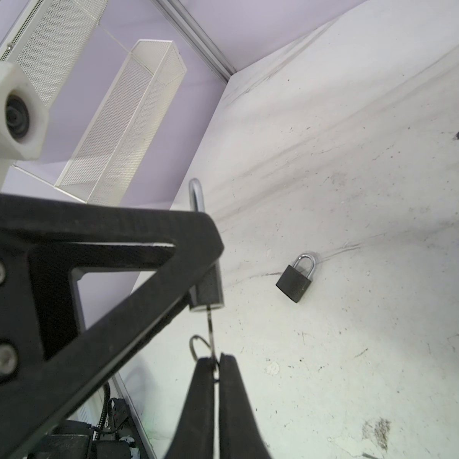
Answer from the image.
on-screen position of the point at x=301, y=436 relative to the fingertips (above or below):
below
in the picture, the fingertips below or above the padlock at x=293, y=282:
below
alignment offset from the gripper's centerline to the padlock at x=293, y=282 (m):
right by 0.09; down by 0.10
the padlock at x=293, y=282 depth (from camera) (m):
0.29
